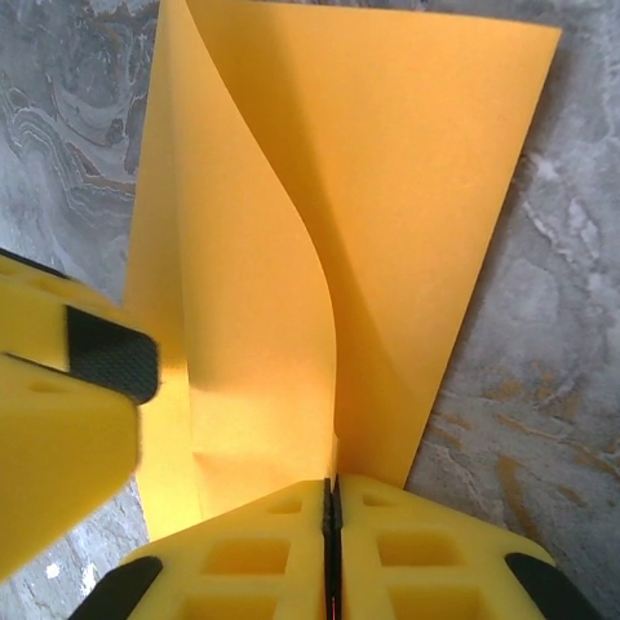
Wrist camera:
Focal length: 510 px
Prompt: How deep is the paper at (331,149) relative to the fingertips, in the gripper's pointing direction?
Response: 2 centimeters more.

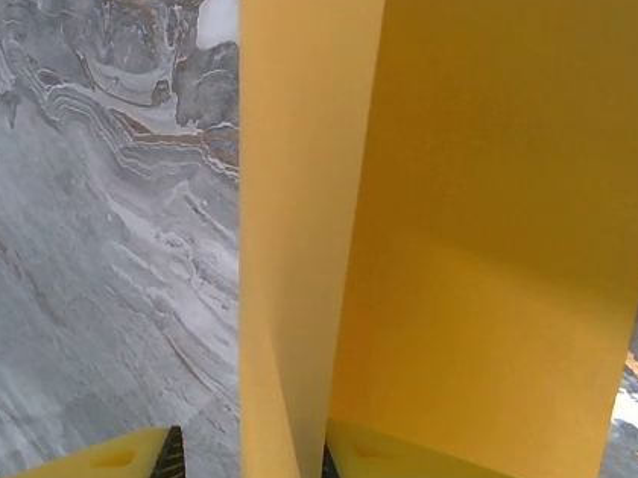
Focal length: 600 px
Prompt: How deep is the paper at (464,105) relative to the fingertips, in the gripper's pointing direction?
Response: 4 centimeters more.

